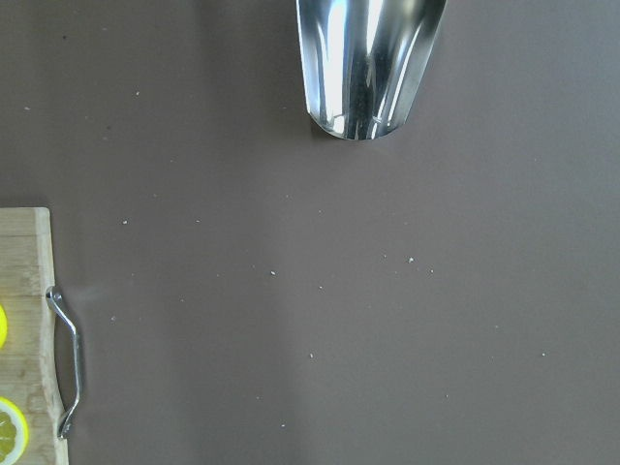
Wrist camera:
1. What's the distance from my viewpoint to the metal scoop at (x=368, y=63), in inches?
11.7
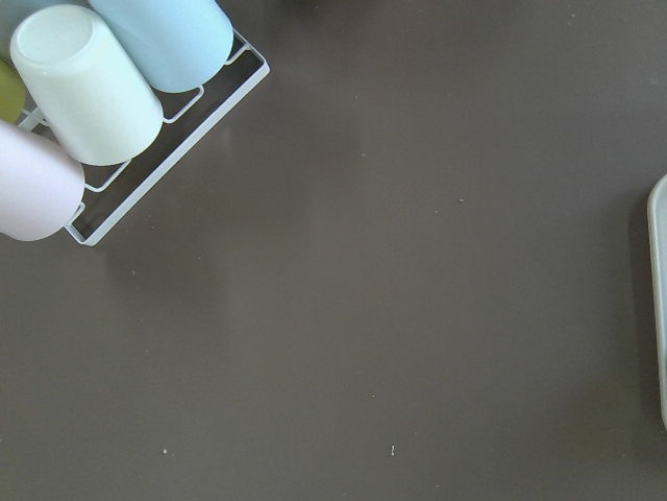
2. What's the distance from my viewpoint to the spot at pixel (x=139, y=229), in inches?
16.8
